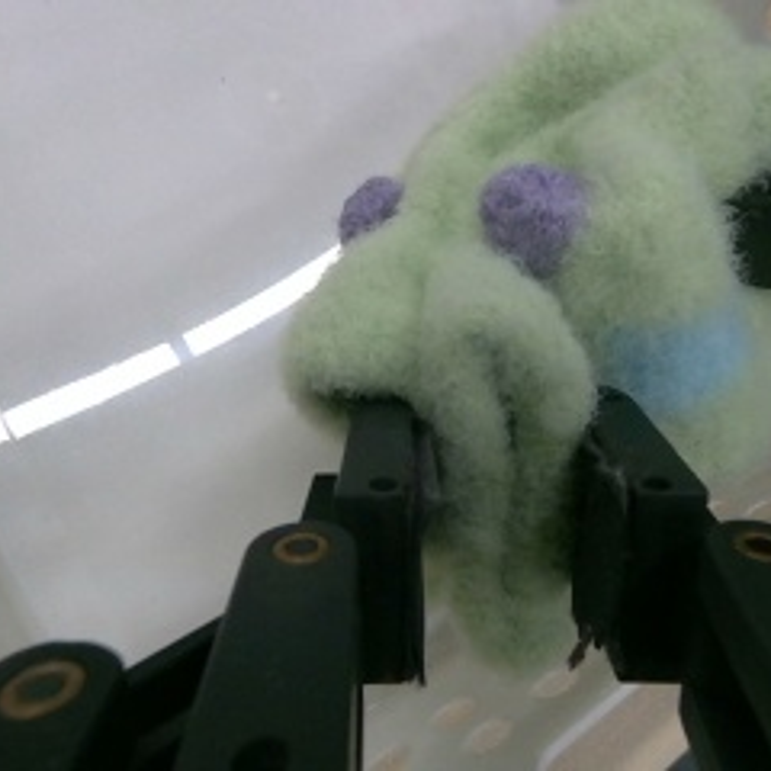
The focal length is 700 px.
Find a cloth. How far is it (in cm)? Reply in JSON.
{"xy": [557, 303], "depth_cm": 9.4}
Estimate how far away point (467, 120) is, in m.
0.105
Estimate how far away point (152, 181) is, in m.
0.155
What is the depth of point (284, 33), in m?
0.172
